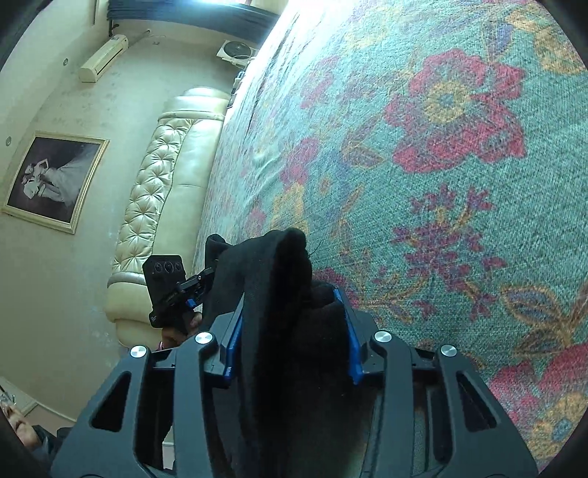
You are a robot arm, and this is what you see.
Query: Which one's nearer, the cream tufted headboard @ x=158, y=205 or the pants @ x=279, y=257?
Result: the pants
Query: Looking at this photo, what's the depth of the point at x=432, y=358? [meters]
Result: 0.06 m
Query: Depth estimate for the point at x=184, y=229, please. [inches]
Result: 49 in
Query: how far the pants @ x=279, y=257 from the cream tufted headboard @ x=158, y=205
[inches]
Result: 57 in
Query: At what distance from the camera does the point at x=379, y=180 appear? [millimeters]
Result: 107 mm
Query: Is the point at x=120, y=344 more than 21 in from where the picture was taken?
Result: yes
